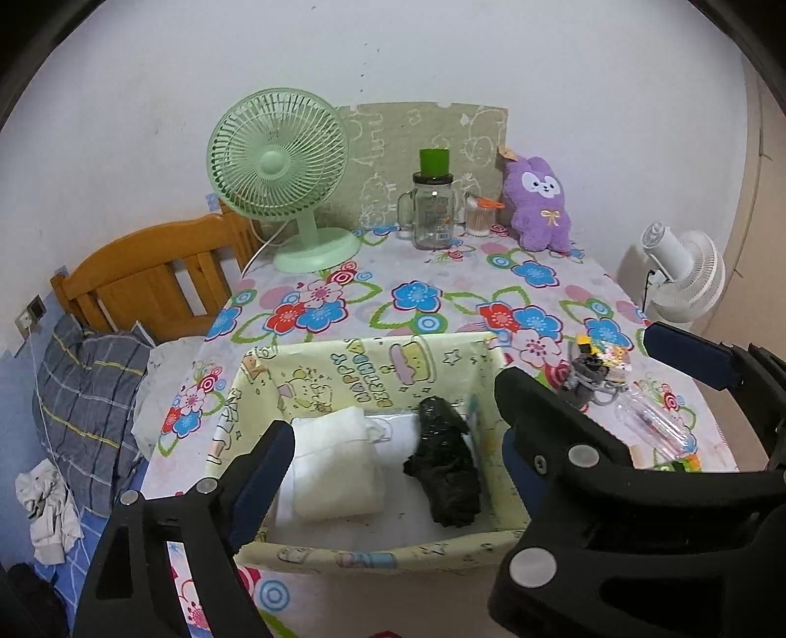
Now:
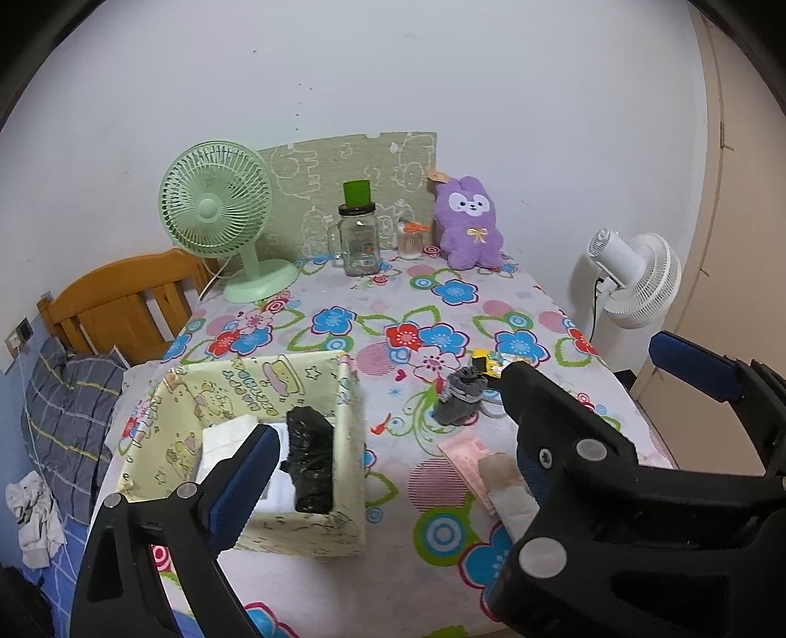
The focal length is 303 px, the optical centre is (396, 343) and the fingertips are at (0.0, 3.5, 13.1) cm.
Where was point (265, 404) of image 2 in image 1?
[378, 394]
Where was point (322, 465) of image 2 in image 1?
[462, 466]
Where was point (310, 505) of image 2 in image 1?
[459, 515]
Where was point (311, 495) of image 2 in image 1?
[456, 503]
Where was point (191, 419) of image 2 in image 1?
[274, 414]
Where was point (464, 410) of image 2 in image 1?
[583, 398]
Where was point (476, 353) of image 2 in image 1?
[580, 339]
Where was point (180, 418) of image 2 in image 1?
[262, 415]
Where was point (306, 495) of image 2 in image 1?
[451, 504]
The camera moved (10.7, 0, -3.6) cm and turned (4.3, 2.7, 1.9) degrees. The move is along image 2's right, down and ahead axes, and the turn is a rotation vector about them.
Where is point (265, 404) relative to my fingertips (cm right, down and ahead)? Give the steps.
Match in image 1: (378, 394)
Lens distortion: too large to triangulate
Depth by eye ≈ 28.1 cm
Right of the camera ≈ -13.3 cm
Down from the camera ≈ 6.2 cm
From the fingertips = (right, down, depth) - fingertips = (-13.3, 6.2, 28.1) - (0.0, 3.5, 13.1) = (-13.3, 2.7, 15.0) cm
Would the fingertips close on that exact spot? no
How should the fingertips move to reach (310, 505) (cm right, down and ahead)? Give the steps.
Match in image 1: (459, 515)
Lens distortion: too large to triangulate
Depth by eye ≈ 21.3 cm
Right of the camera ≈ -6.9 cm
Down from the camera ≈ 13.1 cm
From the fingertips = (right, down, depth) - fingertips = (-6.9, 13.1, 21.3) - (0.0, 3.5, 13.1) = (-6.9, 9.6, 8.2) cm
Would the fingertips close on that exact spot? no
